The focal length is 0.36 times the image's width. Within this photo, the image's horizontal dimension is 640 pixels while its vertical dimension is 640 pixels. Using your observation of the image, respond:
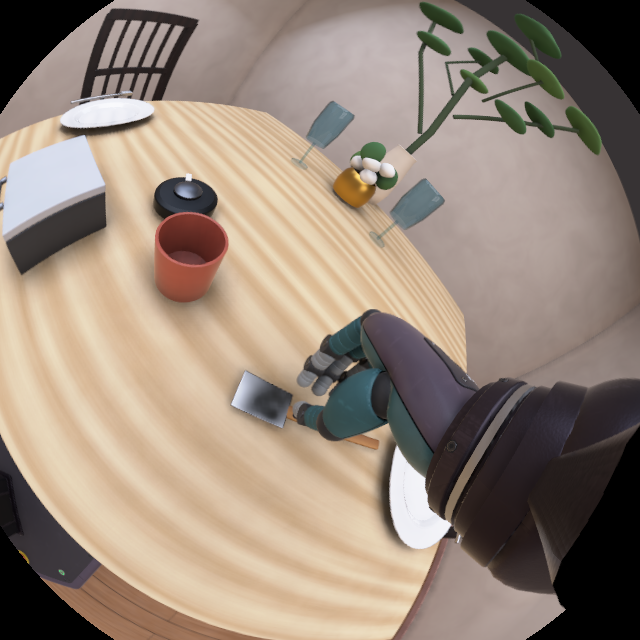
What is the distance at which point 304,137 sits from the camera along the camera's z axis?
5.577ft

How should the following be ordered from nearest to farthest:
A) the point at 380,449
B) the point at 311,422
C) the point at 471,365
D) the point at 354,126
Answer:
the point at 311,422
the point at 380,449
the point at 354,126
the point at 471,365

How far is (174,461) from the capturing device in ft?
0.430

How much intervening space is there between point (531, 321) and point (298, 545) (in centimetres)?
249.2

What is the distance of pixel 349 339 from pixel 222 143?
51.8 centimetres

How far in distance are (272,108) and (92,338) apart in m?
2.664

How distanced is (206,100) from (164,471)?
3041 millimetres

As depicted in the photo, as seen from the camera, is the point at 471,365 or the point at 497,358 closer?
the point at 497,358

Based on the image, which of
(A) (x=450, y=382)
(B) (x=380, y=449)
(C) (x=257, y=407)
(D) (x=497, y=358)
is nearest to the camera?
(A) (x=450, y=382)

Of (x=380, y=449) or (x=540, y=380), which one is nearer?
(x=380, y=449)

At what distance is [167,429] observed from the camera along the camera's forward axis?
0.461ft

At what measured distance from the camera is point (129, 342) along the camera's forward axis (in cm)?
14.9

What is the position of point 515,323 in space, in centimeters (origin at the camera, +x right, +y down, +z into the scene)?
(188.7, 3.4, 164.8)

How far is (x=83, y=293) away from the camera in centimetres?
13.1

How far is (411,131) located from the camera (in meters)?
1.294

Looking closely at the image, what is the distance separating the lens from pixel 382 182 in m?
0.496

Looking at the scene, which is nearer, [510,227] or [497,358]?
[510,227]

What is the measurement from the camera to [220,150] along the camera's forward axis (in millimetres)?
354

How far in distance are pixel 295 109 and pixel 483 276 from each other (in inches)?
92.83

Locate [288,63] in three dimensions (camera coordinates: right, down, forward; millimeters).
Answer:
(-314, -2560, 1225)

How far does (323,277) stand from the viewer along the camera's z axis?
345 millimetres

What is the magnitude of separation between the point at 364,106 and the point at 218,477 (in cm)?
230.8

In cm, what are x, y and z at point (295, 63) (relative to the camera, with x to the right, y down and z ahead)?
(-24.0, -251.4, 120.9)
